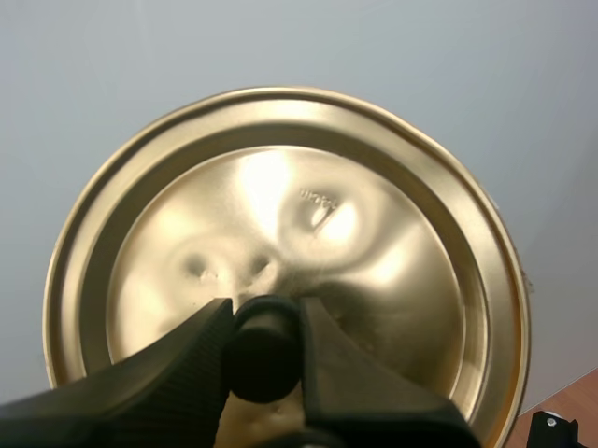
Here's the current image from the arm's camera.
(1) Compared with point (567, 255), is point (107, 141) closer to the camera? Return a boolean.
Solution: true
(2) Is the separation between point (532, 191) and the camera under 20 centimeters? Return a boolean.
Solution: false
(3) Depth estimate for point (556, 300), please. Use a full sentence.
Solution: Seen from the camera, point (556, 300) lies at a depth of 49.6 centimeters.
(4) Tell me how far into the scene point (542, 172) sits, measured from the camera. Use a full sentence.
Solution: Seen from the camera, point (542, 172) lies at a depth of 41.4 centimeters.
